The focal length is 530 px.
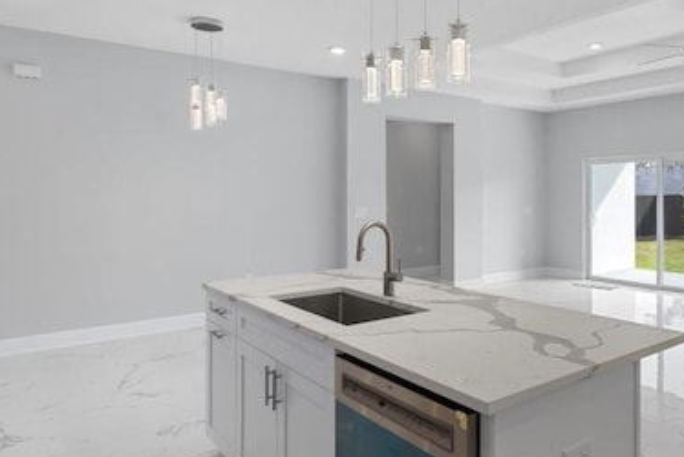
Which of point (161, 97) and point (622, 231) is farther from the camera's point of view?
point (622, 231)

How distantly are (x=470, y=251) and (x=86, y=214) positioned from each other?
4.71 m

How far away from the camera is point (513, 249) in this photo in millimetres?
7968

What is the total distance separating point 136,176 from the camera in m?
5.37

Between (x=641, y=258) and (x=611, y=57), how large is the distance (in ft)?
10.0

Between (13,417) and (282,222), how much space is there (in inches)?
118

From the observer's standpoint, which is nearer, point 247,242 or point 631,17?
point 631,17

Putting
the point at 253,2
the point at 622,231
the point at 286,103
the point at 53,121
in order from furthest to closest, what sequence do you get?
the point at 622,231 > the point at 286,103 > the point at 53,121 > the point at 253,2

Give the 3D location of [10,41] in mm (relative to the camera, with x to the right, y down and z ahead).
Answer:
(-2699, -1583, 4872)

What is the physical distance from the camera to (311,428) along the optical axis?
75.3 inches

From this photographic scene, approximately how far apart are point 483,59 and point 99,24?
374cm

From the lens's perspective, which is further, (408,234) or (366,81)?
(408,234)

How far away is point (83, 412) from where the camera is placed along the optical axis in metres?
3.70

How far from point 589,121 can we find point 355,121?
12.4ft

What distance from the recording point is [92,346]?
517 centimetres

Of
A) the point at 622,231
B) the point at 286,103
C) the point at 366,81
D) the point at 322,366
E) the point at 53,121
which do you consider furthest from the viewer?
the point at 622,231

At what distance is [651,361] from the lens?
4026 mm

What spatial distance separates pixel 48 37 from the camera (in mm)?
4988

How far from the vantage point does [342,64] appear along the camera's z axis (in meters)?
5.63

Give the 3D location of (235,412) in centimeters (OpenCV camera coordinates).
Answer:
(-45, 82, 256)

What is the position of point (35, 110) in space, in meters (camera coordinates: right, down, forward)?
(-2.54, -1.03, 4.98)

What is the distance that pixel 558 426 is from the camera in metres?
1.36

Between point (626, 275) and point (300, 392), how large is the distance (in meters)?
7.04
